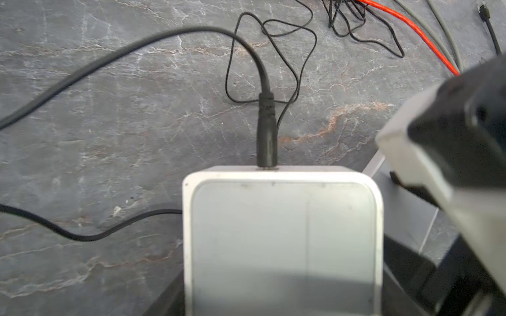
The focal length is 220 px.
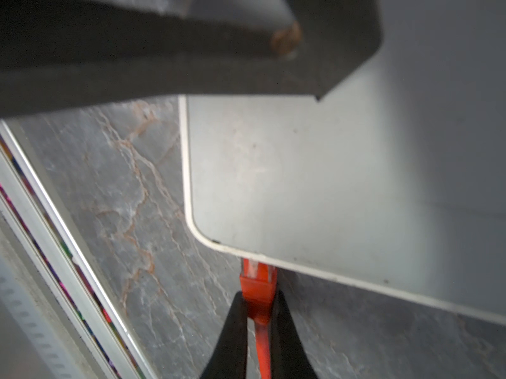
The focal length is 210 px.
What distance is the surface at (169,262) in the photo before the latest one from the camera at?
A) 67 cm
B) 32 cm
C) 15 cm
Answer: C)
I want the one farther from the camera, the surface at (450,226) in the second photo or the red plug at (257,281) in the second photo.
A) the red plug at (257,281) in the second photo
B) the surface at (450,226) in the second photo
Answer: A)
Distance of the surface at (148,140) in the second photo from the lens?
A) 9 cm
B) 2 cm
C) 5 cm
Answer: A)
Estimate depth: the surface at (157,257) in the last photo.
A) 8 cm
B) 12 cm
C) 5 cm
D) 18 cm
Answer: B)
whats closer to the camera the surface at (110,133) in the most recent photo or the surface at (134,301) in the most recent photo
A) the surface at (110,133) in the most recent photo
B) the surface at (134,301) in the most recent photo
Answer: A)
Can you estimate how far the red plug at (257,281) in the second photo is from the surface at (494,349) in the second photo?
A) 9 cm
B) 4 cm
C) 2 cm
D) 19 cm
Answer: A)
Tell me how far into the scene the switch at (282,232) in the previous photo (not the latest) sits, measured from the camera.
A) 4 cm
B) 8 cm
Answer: B)
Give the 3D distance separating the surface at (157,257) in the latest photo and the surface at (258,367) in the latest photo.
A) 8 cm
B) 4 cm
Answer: A)
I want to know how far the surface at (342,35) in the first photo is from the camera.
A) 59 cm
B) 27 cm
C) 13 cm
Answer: B)
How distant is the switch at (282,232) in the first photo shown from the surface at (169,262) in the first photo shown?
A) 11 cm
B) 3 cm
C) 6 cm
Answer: A)
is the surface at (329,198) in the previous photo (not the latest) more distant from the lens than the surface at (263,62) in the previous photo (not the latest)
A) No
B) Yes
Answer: A)
